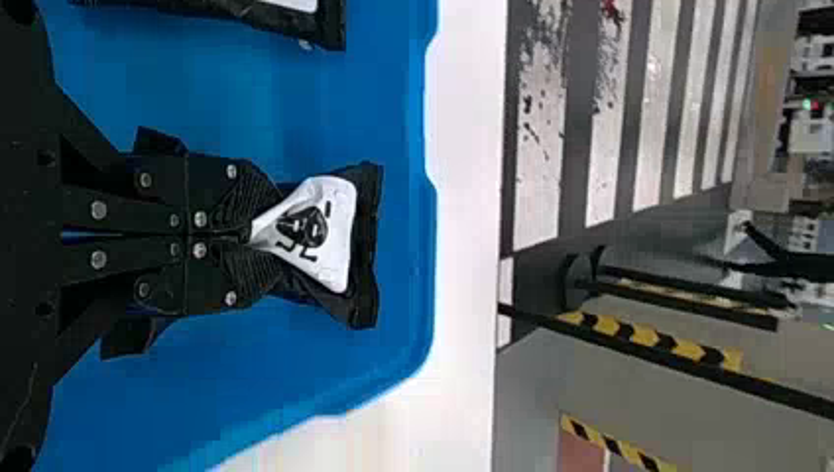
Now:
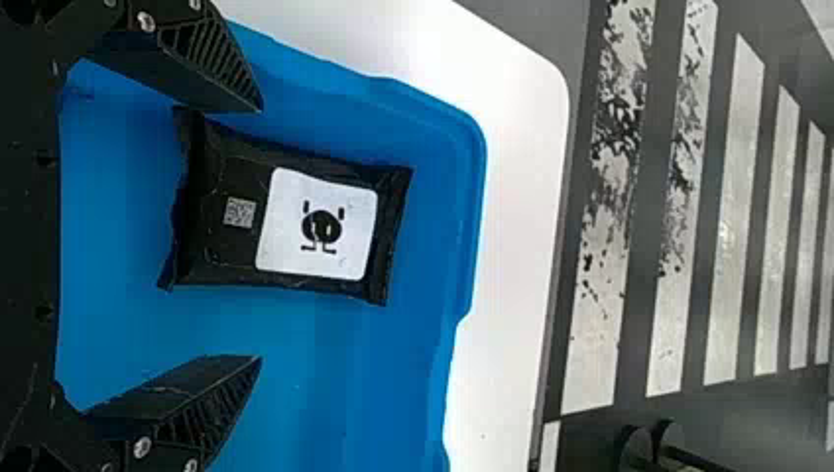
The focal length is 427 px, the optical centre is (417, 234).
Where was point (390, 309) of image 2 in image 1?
[349, 56]
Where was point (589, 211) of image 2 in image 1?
[525, 49]
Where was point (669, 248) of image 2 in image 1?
[603, 84]
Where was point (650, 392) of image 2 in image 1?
[588, 222]
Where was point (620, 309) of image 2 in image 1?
[560, 149]
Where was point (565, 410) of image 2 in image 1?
[517, 246]
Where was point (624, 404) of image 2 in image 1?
[567, 235]
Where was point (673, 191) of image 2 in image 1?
[605, 23]
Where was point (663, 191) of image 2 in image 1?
[596, 23]
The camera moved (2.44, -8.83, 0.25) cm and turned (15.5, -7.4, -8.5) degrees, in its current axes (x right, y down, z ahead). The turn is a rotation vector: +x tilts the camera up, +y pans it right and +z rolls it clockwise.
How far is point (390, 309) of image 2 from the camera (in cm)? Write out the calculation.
Match in image 1: (349, 56)
Lens distortion: small
Corrected for the turn = (349, 56) rotated by (-15.5, 7.4, 8.5) degrees = (424, 178)
Parallax in y = 178 - 309 = -131 px
Pixels from centre = 178 - 234 = -56 px
Depth = (focal length * move down - pixels from centre * move ahead) / parallax = (427 * (-8.83) - (-56) * 0.25) / (-131) = (-3770.41 - (-14)) / (-131) = -3756.41 / (-131) = 28.7 cm
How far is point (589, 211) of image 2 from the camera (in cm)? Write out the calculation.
Match in image 1: (525, 49)
Lens distortion: small
Corrected for the turn = (525, 49) rotated by (-15.5, 7.4, 8.5) degrees = (594, 190)
Parallax in y = 190 - 211 = -21 px
Pixels from centre = 190 - 234 = -44 px
Depth = (focal length * move down - pixels from centre * move ahead) / parallax = (427 * (-8.83) - (-44) * 0.25) / (-21) = (-3770.41 - (-11)) / (-21) = -3759.41 / (-21) = 179.0 cm
